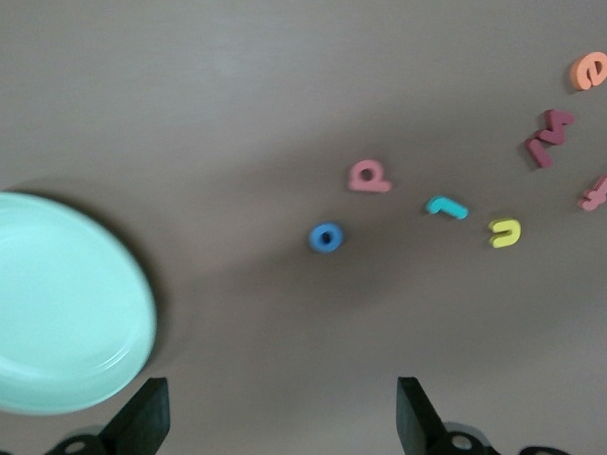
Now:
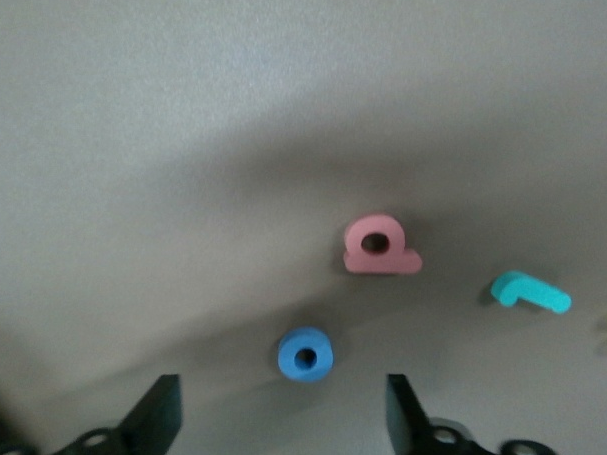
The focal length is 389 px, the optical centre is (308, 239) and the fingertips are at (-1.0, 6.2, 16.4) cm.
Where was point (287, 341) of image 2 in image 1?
[316, 228]
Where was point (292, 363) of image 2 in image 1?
[317, 242]
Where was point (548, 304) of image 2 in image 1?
[455, 213]
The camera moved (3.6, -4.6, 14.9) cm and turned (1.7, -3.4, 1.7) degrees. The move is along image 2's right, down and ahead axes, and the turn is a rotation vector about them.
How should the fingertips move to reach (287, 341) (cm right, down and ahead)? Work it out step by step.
In image 1: (316, 228)
Lens distortion: small
Without the rotation = (316, 228) rotated by (-1.7, 3.4, -1.7) degrees = (339, 239)
Shift in y = 239 - 341 = -102 px
Pixels from centre = 239 - 239 = 0 px
Depth = (focal length * move down - pixels from centre * move ahead) / shift = (389 * (-4.6) - 0 * 14.9) / (-102) = (-1789.4 - 0) / (-102) = -1789.4 / (-102) = 17.5 cm
Right of the camera = (x - centre x) * depth / focal length = (287 - 308) * 17.5 / 389 = -0.9 cm
Down from the camera = (y - centre y) * depth / focal length = (341 - 239) * 17.5 / 389 = 4.6 cm
From the fingertips = (right, down, depth) - fingertips = (-0.9, 4.6, 17.5) - (-1.0, 6.2, 16.4) = (0.1, -1.6, 1.1) cm
Between the fingers? maybe
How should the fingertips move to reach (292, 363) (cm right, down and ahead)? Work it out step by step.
In image 1: (317, 242)
Lens distortion: small
Without the rotation = (317, 242) rotated by (-1.7, 3.4, -1.7) degrees = (340, 253)
Shift in y = 253 - 363 = -110 px
Pixels from centre = 253 - 239 = 14 px
Depth = (focal length * move down - pixels from centre * move ahead) / shift = (389 * (-4.6) - 14 * 14.9) / (-110) = (-1789.4 - 208.6) / (-110) = -1998 / (-110) = 18.2 cm
Right of the camera = (x - centre x) * depth / focal length = (292 - 308) * 18.2 / 389 = -0.7 cm
Down from the camera = (y - centre y) * depth / focal length = (363 - 239) * 18.2 / 389 = 5.8 cm
From the fingertips = (right, down, depth) - fingertips = (-0.7, 5.8, 18.2) - (-1.0, 6.2, 16.4) = (0.3, -0.4, 1.8) cm
Between the fingers? no
